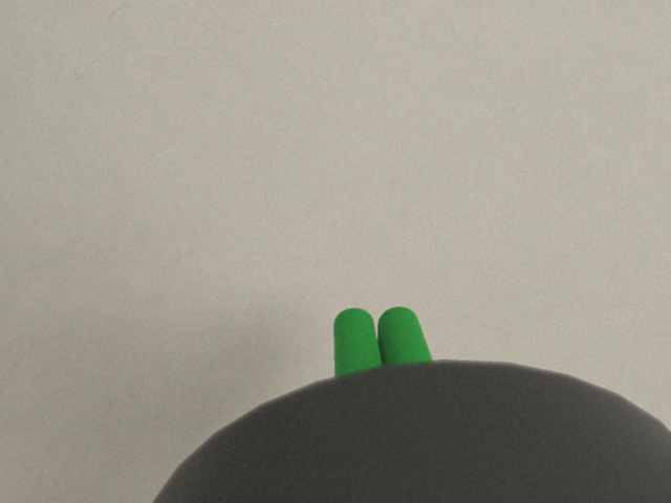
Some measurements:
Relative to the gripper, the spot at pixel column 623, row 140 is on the right.
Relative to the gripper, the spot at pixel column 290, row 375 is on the left.
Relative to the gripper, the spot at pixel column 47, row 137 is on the left.
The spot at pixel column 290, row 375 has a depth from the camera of 0.18 m.
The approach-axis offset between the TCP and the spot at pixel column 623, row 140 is 0.05 m.
